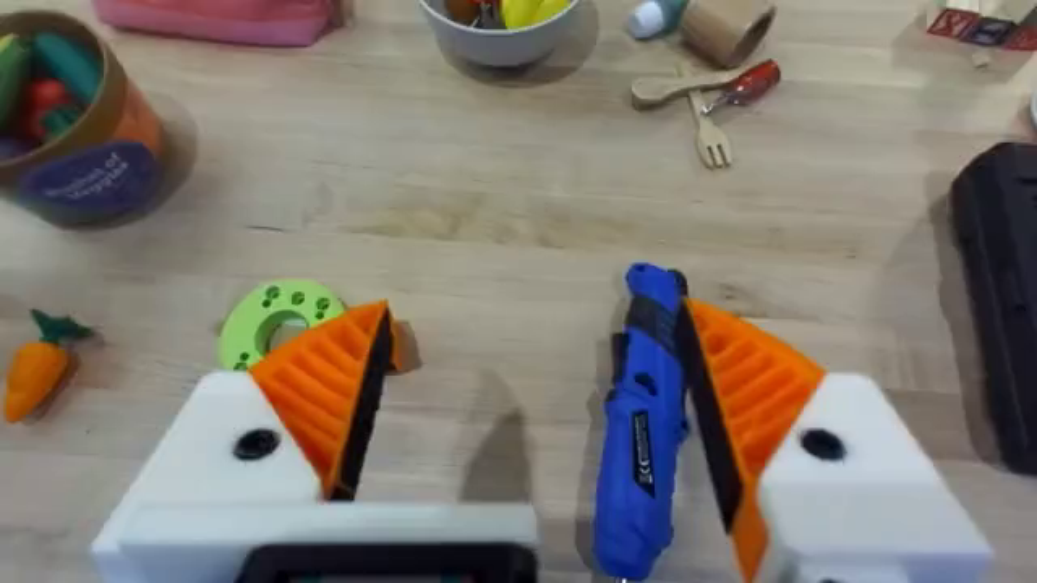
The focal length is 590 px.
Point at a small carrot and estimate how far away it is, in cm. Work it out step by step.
Position in the image: (34, 374)
Edges: (24, 417), (63, 317)
Apparent size = √((63 − 24)² + (417 − 317)²) = 107 px
Real size ≈ 6.9 cm
Distance from the camera = focal length × real size / apparent size = 590 × 6.9 / 107 = 38.0 cm
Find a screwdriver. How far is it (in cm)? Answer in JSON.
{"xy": [762, 78], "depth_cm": 49.4}
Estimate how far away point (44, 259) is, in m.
0.457
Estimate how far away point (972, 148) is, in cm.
49.0
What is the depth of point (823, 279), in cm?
44.5
